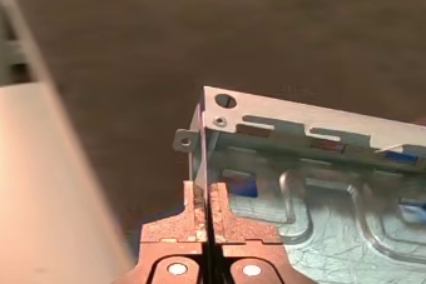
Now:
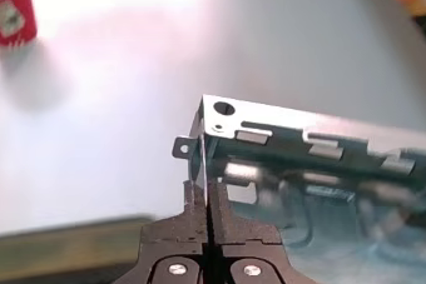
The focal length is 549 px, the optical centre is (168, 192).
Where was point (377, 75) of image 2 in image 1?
[84, 232]
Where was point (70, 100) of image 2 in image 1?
out of view
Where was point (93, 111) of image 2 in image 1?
out of view
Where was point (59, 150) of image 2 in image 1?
out of view
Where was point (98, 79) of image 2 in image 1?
out of view
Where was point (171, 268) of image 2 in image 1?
on the gripper
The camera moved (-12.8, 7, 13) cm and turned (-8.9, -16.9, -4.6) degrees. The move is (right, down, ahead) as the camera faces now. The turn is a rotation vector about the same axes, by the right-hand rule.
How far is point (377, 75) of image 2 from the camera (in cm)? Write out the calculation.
Same point in image 1: (84, 232)
Lens distortion: small
With the camera's turn undone = (84, 232) rotated by (8.9, 16.9, 4.6) degrees = (248, 146)
Parallax in x = 248 - 377 = -129 px
Pixels from centre = 248 - 168 = 80 px
Depth = (focal length * move right - pixels from centre * move ahead) / parallax = (549 * (-12.8) - 80 * 13) / (-129) = (-7027.2 - 1040) / (-129) = -8067.2 / (-129) = 62.5 cm
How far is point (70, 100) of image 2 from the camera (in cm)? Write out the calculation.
Same point in image 1: out of view, so can't triangulate
Depth: about 65.2 cm
